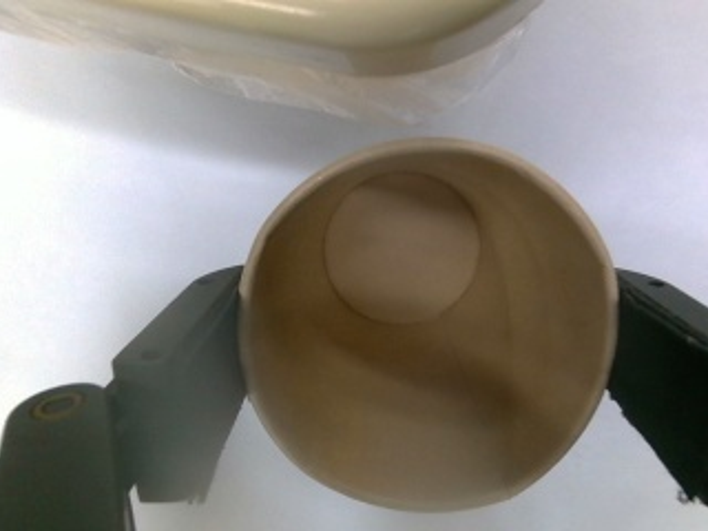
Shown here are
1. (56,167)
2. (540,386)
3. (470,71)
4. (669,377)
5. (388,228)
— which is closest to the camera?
(669,377)

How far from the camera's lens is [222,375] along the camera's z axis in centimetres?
7.9

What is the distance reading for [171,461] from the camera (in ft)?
0.219

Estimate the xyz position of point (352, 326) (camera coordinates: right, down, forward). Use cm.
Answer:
(0.0, 1.9, 15.4)

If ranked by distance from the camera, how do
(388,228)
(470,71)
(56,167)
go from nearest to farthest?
(388,228) → (470,71) → (56,167)

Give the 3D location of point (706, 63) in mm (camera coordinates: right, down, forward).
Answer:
(140, -80, 182)

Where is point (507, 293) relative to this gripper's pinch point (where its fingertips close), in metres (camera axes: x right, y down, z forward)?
(0.028, 0.001, 0.019)

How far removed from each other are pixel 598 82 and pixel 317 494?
0.231m

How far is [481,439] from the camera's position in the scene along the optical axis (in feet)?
0.307

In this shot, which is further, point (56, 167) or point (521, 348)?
point (56, 167)

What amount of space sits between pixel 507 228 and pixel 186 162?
143 millimetres

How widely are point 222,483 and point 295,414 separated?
0.187 meters

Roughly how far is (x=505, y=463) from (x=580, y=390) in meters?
0.019

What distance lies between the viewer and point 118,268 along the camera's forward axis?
222 mm

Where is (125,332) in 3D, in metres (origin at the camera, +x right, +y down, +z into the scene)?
(-0.107, 0.032, 0.230)

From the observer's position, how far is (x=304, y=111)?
0.198m

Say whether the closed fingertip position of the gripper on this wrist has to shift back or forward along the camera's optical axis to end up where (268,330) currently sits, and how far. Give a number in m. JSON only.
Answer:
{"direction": "back", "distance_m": 0.018}

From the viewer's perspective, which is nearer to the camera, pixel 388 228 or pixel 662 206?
pixel 388 228

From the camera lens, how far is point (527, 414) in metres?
0.091

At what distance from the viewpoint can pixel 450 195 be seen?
6.12 inches

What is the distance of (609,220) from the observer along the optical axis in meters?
0.200

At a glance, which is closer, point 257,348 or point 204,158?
point 257,348

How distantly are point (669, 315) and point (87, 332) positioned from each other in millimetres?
237

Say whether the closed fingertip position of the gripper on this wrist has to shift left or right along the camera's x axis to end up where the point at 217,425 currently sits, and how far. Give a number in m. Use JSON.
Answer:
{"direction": "left", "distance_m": 0.037}

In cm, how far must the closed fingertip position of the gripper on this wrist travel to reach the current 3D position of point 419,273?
5.1

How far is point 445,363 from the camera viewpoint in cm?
13.4

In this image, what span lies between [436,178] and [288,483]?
0.580 feet
